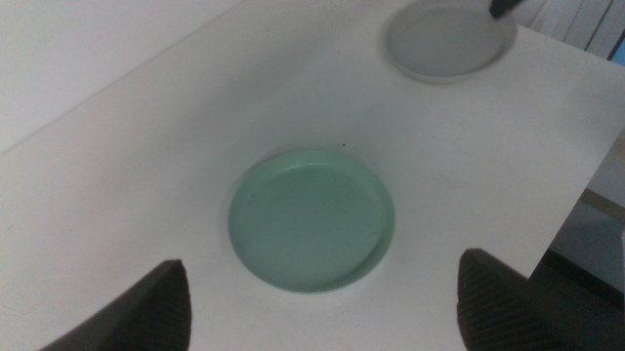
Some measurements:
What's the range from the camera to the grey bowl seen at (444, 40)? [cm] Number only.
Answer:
70.5
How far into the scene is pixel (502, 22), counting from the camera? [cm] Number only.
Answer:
71.5
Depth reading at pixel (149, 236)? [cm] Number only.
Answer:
52.6
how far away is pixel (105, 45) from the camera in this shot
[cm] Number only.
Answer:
65.0
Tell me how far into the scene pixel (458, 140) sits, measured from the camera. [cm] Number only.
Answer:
57.9
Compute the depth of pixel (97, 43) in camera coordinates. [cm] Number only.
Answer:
63.9
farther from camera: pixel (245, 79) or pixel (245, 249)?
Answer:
pixel (245, 79)
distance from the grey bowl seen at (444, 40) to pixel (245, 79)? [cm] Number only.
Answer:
32.1
